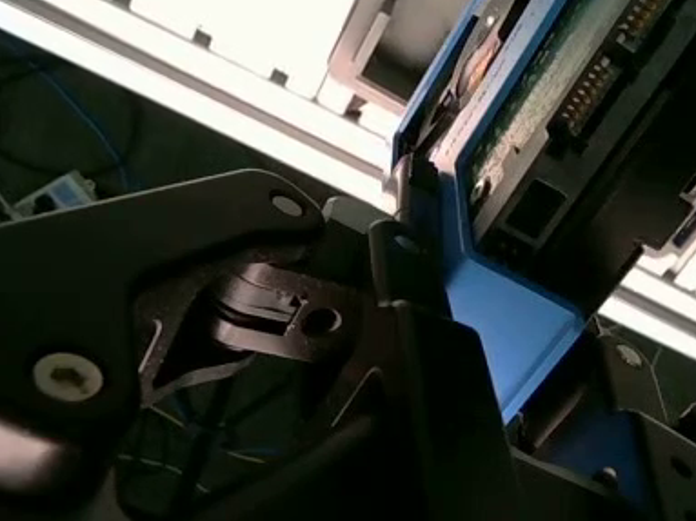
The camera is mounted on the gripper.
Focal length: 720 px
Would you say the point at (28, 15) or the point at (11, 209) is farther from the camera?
The point at (11, 209).
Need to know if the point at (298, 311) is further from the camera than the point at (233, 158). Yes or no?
No.
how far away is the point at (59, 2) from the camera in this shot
35.8 cm.
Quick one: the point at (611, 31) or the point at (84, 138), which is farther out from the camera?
The point at (84, 138).
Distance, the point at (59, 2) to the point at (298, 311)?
30.3 cm.
